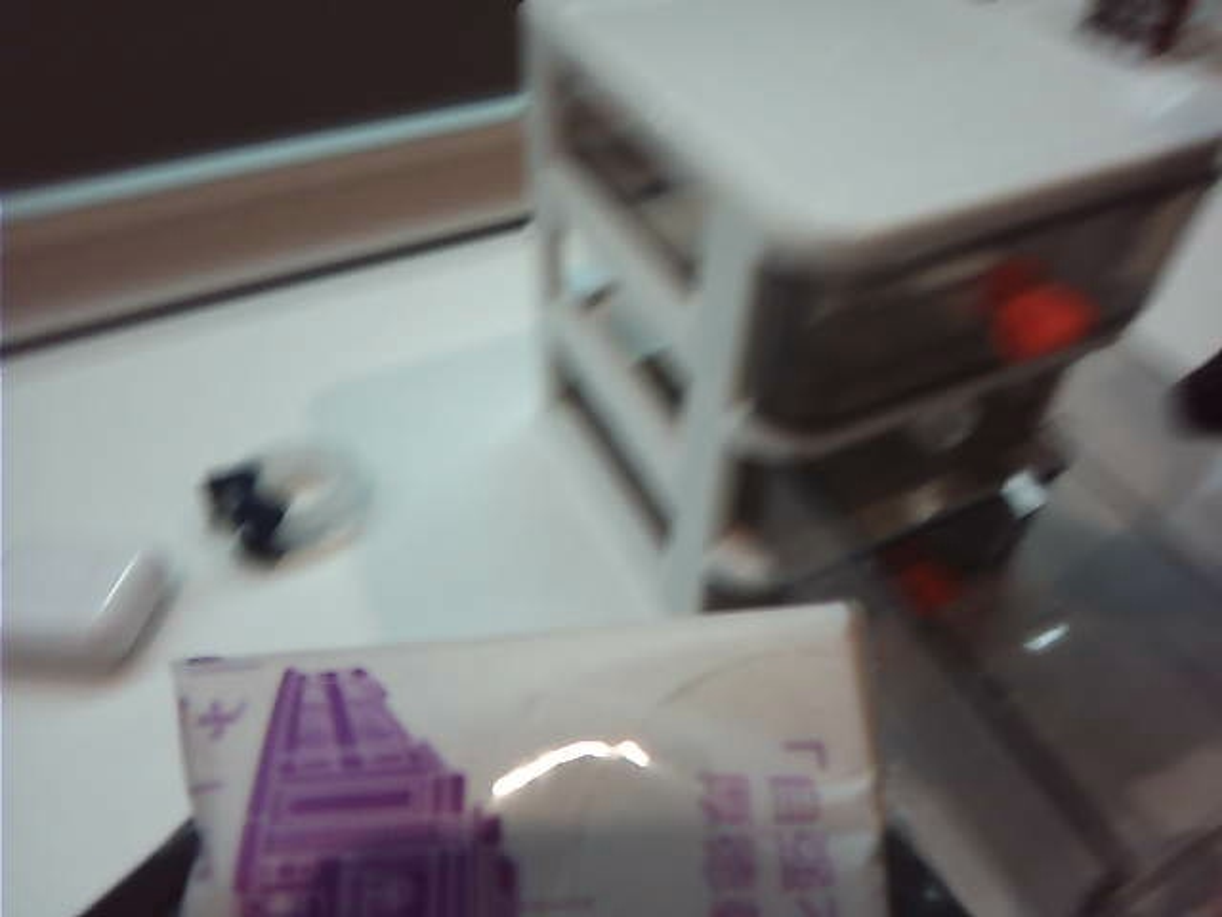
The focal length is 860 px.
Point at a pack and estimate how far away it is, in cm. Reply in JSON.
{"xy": [537, 784], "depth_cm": 8.6}
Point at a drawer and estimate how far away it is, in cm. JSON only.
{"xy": [821, 251], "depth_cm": 17.6}
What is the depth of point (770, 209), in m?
0.18
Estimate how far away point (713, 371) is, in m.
0.22
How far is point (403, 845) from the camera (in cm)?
8.4
